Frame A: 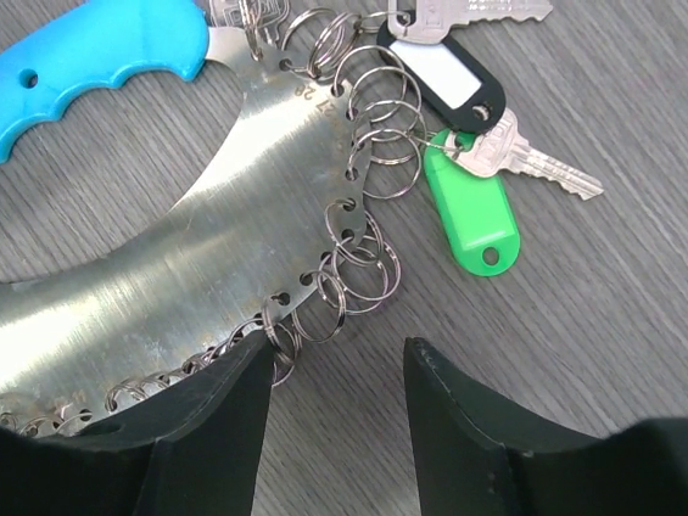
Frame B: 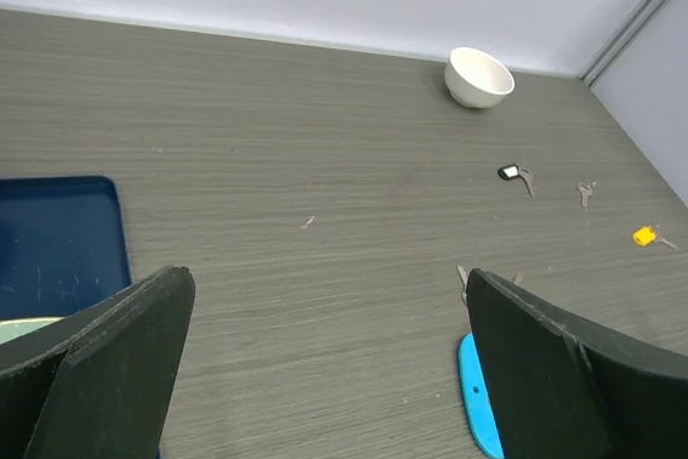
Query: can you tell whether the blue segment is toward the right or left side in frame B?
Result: right
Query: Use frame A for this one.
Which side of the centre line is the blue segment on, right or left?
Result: left
